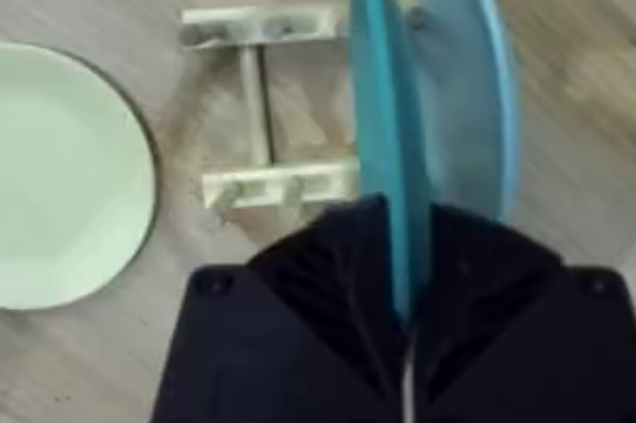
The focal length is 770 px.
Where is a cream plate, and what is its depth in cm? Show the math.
Pixel: (15, 190)
Endpoints: (13, 45), (13, 308)
Apparent span = 308 − 45 = 263 px
True span ≈ 11.3 cm
Depth = focal length × true span / apparent span = 770 × 11.3 / 263 = 33.1 cm
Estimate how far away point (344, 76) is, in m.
0.334
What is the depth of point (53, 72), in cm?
32.2
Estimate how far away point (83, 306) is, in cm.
34.6
